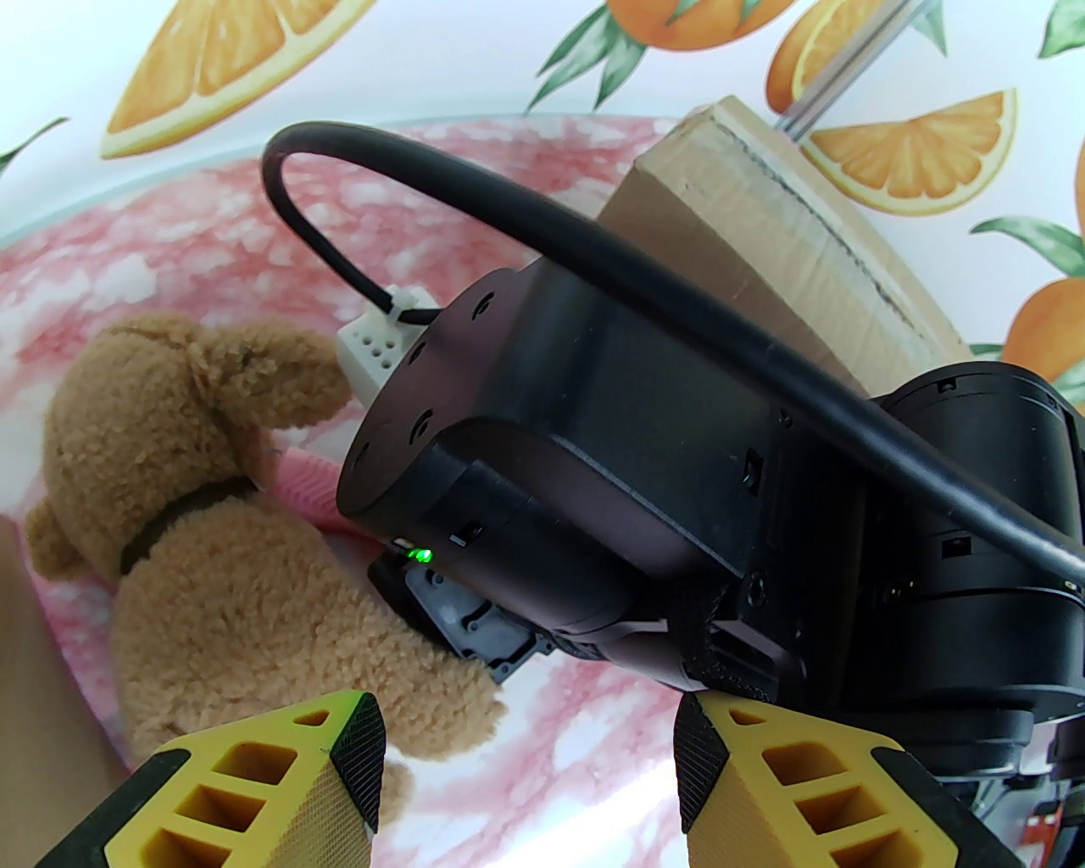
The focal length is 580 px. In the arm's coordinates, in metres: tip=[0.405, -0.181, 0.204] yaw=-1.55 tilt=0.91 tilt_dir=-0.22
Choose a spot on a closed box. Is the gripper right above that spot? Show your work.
Closed box: at (789, 254)
Where the gripper would land: (383, 676)
Offset right in the image ≈ 0.138 m
Offset up in the image ≈ 0.165 m
Image right, in the arm's axes = (cos(yaw), sin(yaw)) = (cos(-1.55), sin(-1.55)) = (0.021, -1.000)
Image up, in the arm's axes = (-sin(yaw), cos(yaw)) = (1.000, 0.021)
Move = offset right × image right + offset up × image up = 0.138 × (0.021, -1.000) + 0.165 × (1.000, 0.021) = (0.168, -0.135) m
Goal = tip + move = (0.405, -0.181) + (0.168, -0.135) = (0.573, -0.316) m
Length of the move = √(0.168² + (-0.135)²) = 0.216 m
Lined up (within 0.02 m)? 0.216 ≥ 0.02, so no
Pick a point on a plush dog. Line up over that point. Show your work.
Plush dog: at (212, 542)
Where the gripper would land: (383, 676)
Offset right in the image ≈ -0.070 m
Offset up in the image ≈ 0.039 m
Image right, in the arm's axes = (cos(yaw), sin(yaw)) = (cos(-1.55), sin(-1.55)) = (0.021, -1.000)
Image up, in the arm's axes = (-sin(yaw), cos(yaw)) = (1.000, 0.021)
Move = offset right × image right + offset up × image up = -0.070 × (0.021, -1.000) + 0.039 × (1.000, 0.021) = (0.038, 0.071) m
Goal = tip + move = (0.405, -0.181) + (0.038, 0.071) = (0.443, -0.110) m
Length of the move = √(0.038² + 0.071²) = 0.081 m
Lined up to begin with (within 0.02 m)? 0.081 ≥ 0.02, so no
